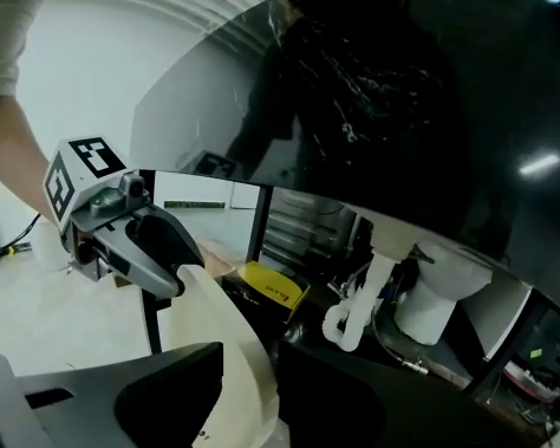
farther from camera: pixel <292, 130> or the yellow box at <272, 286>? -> the yellow box at <272, 286>
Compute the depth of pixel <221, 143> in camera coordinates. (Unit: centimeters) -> 12.9 cm
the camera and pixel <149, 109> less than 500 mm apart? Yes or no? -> yes
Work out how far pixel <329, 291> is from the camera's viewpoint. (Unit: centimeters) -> 77.5 cm
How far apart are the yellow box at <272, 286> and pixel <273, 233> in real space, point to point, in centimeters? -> 49.1 cm
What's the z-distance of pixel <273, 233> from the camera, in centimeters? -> 101.1 cm
